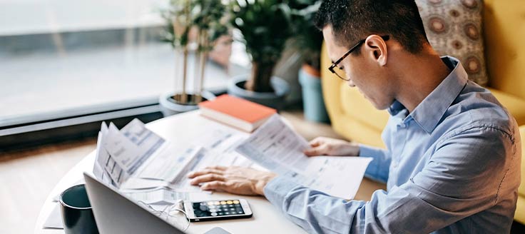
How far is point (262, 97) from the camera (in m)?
2.975
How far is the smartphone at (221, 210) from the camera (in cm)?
118.9
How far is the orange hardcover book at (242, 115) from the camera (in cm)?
182.6
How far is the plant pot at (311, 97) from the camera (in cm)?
313.3
